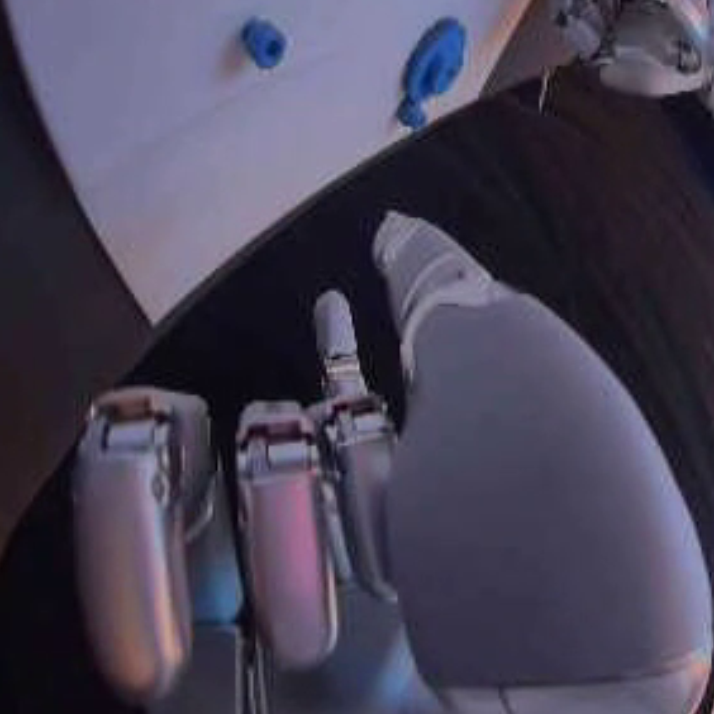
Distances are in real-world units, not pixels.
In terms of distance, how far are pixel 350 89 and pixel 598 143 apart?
1.363 metres

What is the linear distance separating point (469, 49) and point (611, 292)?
91.2 centimetres

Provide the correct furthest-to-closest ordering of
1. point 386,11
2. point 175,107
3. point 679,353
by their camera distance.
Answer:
1. point 679,353
2. point 386,11
3. point 175,107

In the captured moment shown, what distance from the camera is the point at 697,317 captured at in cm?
93.7

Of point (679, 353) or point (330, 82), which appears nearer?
point (330, 82)

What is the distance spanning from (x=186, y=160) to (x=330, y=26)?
8.5 centimetres

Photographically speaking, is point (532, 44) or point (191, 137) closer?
point (191, 137)

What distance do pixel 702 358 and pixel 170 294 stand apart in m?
1.621

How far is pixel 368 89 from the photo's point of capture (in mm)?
213

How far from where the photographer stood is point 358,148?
0.264 meters

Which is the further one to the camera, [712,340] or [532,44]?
[712,340]

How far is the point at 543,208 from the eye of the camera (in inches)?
33.59

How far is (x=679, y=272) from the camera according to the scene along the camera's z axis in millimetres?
973

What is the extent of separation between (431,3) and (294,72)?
0.109 metres

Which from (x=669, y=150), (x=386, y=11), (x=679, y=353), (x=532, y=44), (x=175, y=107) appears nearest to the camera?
(x=175, y=107)

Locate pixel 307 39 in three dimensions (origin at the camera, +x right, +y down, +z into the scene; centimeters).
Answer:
(-2.9, -12.0, 13.9)

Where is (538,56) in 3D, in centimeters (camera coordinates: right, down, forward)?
(25.5, -37.5, 39.7)

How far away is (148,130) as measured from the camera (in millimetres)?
112

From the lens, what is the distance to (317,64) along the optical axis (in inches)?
6.27

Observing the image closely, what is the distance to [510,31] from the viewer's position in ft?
0.907

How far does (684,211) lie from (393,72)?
181.6 cm

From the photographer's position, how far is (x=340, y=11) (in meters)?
0.137

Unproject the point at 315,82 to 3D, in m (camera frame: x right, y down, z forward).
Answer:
(-0.028, -0.121, 0.170)
